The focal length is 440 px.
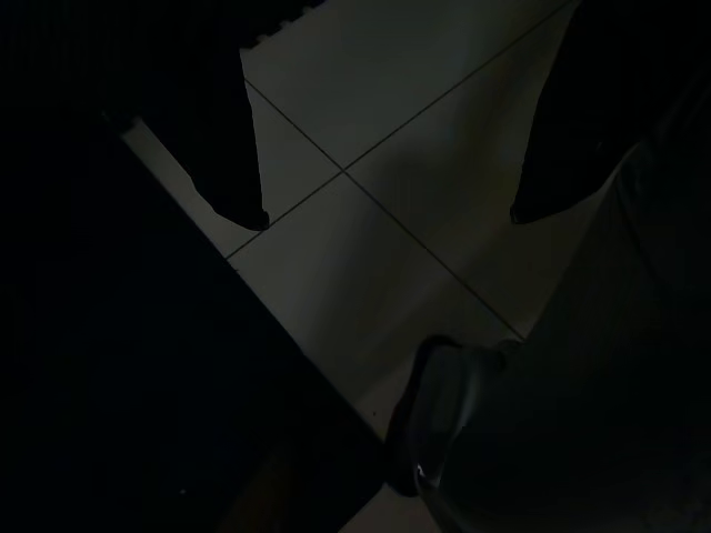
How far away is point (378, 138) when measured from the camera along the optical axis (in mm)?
729

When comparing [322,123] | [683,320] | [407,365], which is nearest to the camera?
[683,320]

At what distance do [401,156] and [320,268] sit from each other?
0.23 metres

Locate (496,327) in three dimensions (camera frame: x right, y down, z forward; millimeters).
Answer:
(189, 70, 594)

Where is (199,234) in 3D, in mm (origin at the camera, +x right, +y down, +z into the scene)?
(-241, -62, 680)

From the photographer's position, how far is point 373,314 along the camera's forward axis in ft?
2.02

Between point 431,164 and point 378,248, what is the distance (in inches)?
6.64

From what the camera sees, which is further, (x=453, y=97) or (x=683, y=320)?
(x=453, y=97)

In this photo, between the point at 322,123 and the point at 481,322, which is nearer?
the point at 481,322

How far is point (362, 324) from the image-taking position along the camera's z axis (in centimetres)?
61.1

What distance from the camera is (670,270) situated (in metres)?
0.12

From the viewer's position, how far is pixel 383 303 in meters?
0.62

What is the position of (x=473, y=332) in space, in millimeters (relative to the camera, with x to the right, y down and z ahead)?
(159, 78, 594)

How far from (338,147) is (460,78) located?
9.95 inches

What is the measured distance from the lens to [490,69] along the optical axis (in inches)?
30.33

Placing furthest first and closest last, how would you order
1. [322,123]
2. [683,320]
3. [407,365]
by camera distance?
1. [322,123]
2. [407,365]
3. [683,320]

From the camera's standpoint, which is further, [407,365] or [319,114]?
[319,114]

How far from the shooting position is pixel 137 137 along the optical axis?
0.76 meters

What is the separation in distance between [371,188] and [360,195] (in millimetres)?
22

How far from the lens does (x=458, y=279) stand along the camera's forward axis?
0.63 m

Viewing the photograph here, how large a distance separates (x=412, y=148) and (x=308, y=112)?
0.19 m

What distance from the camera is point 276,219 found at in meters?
0.68

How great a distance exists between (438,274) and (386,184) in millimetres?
169
